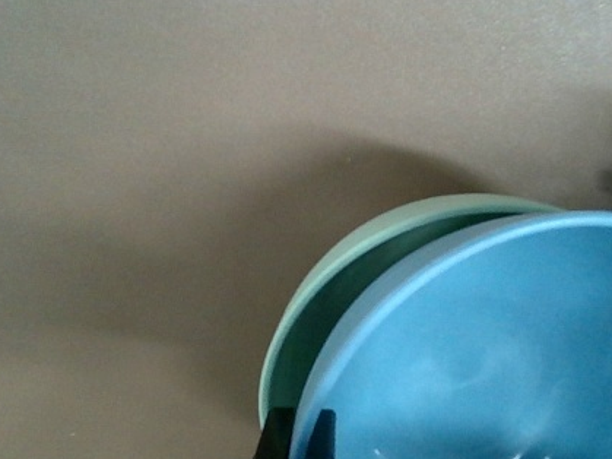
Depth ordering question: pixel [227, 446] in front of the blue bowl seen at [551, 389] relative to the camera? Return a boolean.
false
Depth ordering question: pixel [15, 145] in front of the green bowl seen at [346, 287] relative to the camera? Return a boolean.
false
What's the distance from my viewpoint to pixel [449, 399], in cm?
17.7 centimetres
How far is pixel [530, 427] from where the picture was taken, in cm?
17.8 centimetres
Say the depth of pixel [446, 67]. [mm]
190 millimetres
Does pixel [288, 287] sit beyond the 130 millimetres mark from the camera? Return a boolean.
true
